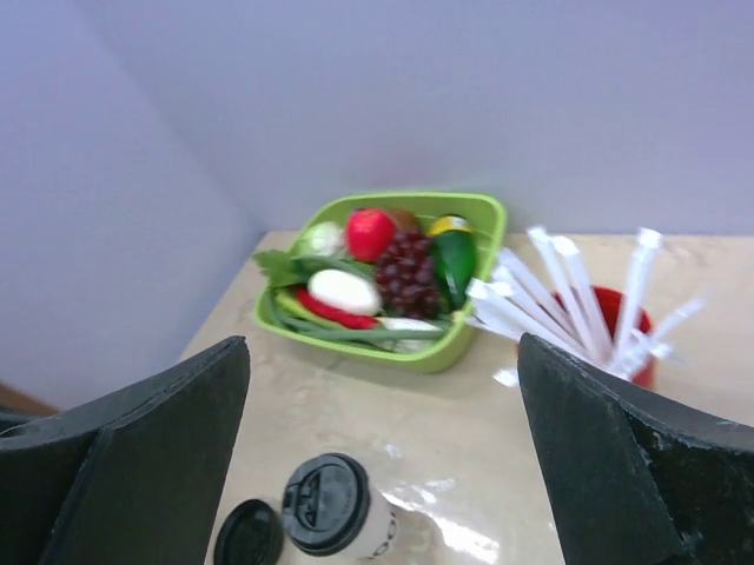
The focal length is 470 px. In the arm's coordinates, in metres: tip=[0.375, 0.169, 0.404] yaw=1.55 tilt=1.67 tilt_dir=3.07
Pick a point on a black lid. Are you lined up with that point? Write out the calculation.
Black lid: at (325, 497)
Spot straight below the gripper: below the image
Offset right in the image ≈ -0.179 m
Offset up in the image ≈ 0.075 m
Image right, in the arm's axes = (cos(yaw), sin(yaw)) = (cos(1.55), sin(1.55)) = (0.021, 1.000)
Image up, in the arm's axes = (-sin(yaw), cos(yaw)) = (-1.000, 0.021)
Move = offset right × image right + offset up × image up = -0.179 × (0.021, 1.000) + 0.075 × (-1.000, 0.021) = (-0.079, -0.177) m
New position = tip + move = (0.375, 0.169) + (-0.079, -0.177) = (0.296, -0.008) m
Distance to move = √((-0.079)² + (-0.177)²) = 0.194 m
Lined up (within 0.02 m)? 0.194 ≥ 0.02, so no
